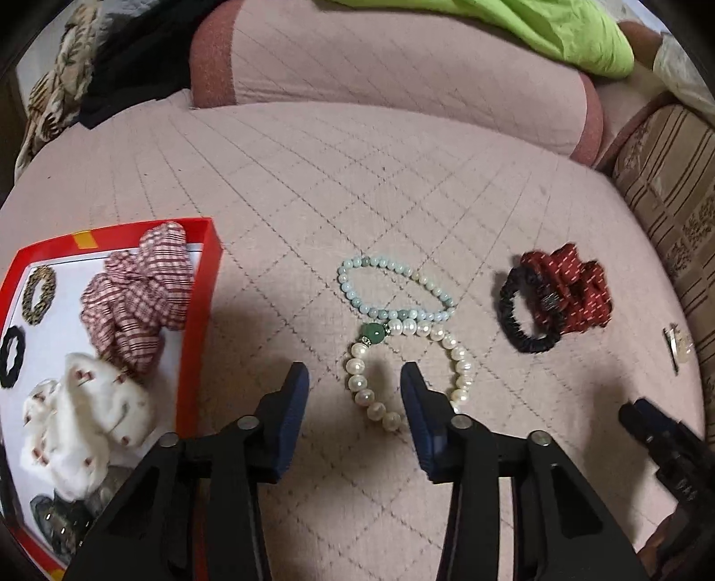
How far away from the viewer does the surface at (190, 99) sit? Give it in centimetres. Around 31.4 cm.
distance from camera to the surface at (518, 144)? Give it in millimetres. Close to 323 mm.
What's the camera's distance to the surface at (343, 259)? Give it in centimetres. Depth: 17.3 cm.
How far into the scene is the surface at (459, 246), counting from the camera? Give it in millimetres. It's 191 mm away.
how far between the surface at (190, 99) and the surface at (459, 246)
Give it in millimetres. Roughly 489 mm.
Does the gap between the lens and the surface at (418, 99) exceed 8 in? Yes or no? Yes
